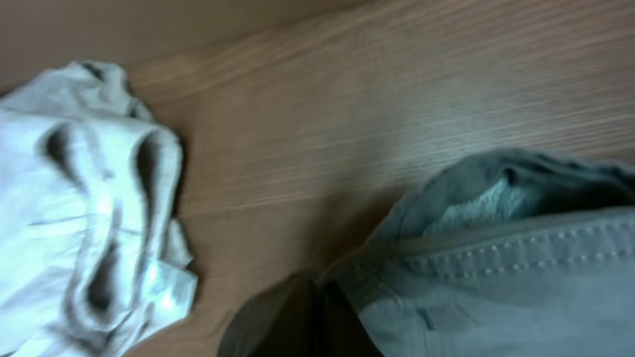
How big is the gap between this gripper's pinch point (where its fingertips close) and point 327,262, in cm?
18.5

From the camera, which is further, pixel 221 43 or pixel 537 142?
pixel 221 43

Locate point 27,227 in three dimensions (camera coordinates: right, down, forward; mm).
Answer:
(-263, 43, 287)

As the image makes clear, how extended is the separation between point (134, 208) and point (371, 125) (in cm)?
21.5

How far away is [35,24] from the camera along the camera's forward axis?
9.62 inches

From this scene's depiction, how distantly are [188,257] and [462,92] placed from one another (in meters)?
0.28

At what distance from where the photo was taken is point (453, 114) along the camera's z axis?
0.26 metres

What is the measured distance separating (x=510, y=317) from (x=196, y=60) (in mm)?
349

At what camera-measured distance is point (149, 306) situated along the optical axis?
284mm

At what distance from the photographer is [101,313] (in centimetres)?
27.3

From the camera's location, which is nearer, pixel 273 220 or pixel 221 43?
pixel 273 220

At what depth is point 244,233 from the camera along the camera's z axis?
0.29 metres

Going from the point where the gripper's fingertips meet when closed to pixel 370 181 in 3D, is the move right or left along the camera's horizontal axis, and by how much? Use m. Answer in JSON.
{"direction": "right", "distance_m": 0.044}

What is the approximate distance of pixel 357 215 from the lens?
274 mm

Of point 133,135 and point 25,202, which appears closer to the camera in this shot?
point 133,135

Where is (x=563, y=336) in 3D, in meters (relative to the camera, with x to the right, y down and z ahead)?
(0.173, 0.112, 0.226)

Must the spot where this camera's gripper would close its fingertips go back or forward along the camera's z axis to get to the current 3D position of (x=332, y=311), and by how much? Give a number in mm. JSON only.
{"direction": "back", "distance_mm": 24}

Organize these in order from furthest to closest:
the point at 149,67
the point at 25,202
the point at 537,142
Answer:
the point at 149,67, the point at 25,202, the point at 537,142

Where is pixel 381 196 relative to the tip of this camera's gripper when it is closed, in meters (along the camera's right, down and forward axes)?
(0.053, -0.019, 0.175)

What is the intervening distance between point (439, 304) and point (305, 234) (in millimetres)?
119

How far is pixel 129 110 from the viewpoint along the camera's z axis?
312 millimetres

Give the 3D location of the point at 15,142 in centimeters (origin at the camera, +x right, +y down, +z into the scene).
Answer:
(-23.7, -2.9, 24.9)

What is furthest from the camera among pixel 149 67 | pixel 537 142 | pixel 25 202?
pixel 149 67

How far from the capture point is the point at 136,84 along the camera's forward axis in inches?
13.10

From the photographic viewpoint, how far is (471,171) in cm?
24.9

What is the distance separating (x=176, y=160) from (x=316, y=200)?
0.428 ft
